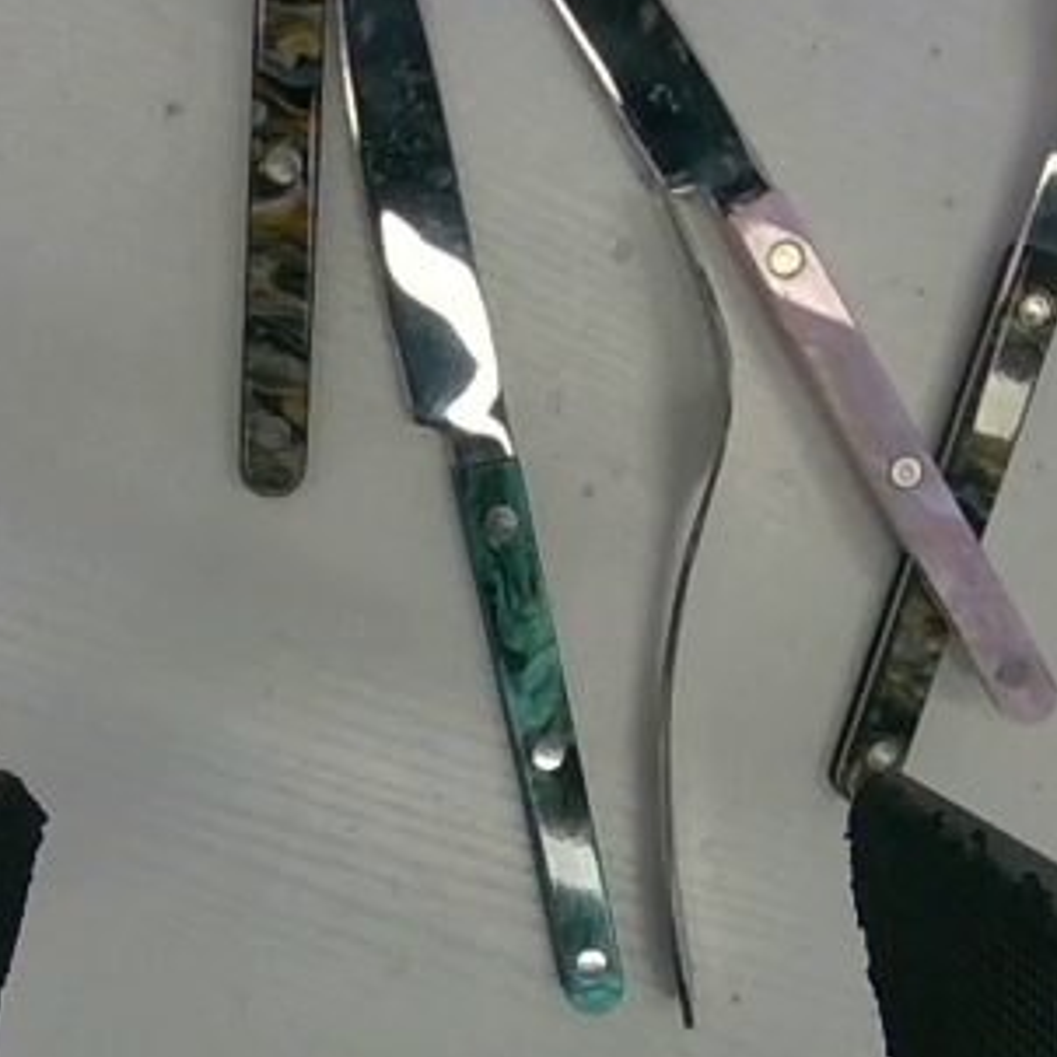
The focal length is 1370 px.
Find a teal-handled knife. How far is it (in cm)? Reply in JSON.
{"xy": [442, 323], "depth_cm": 25.1}
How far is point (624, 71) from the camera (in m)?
0.246
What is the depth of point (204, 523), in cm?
25.4
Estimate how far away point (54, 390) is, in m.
0.245
